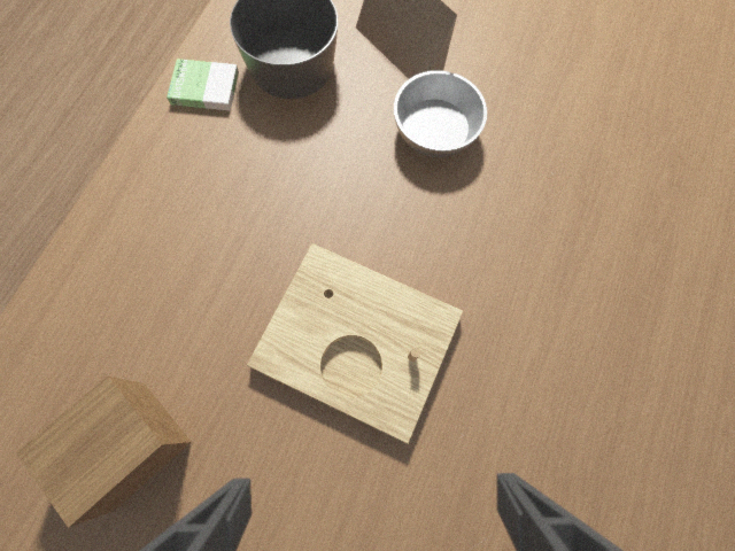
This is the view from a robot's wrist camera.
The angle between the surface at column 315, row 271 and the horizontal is 0°.
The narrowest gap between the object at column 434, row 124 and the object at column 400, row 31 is 1.1 cm.
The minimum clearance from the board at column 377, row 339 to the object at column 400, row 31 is 20.8 cm.
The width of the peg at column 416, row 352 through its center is 0.8 cm.
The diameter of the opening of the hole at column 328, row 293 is 0.9 cm.
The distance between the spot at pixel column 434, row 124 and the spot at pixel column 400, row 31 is 10.2 cm.
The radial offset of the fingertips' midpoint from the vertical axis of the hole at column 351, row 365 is 6.6 cm.
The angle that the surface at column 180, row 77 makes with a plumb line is 90°.
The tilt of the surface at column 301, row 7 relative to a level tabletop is 83°.
